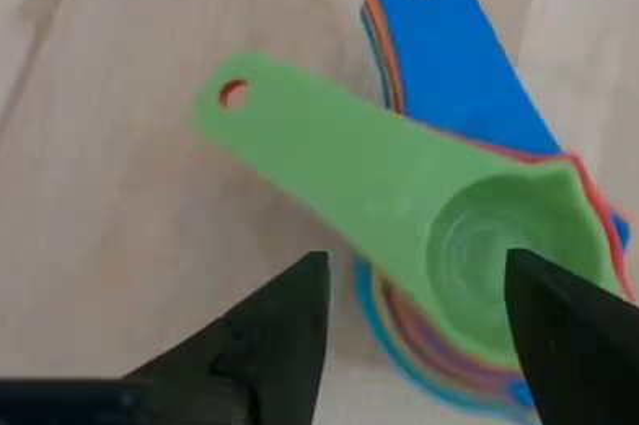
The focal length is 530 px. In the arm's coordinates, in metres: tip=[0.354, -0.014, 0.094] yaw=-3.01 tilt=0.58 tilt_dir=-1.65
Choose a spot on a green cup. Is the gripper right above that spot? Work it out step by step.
Green cup: at (476, 235)
Spot straight below the gripper: (395, 275)
Error right in the picture ≈ 0.023 m
Error up in the picture ≈ 0.010 m
Picture right, in the arm's axes = (cos(yaw), sin(yaw)) = (cos(-3.01), sin(-3.01)) = (-0.991, -0.131)
Picture up, in the arm's axes = (-sin(yaw), cos(yaw)) = (0.131, -0.991)
Move = error right · picture right + error up · picture up = 0.023 · (-0.991, -0.131) + 0.010 · (0.131, -0.991) = (-0.021, -0.013) m
Target = tip + move = (0.354, -0.014) + (-0.021, -0.013) = (0.333, -0.027) m
Distance to move = √((-0.021)² + (-0.013)²) = 0.025 m
Lined up (within 0.02 m)? 0.025 ≥ 0.02, so no
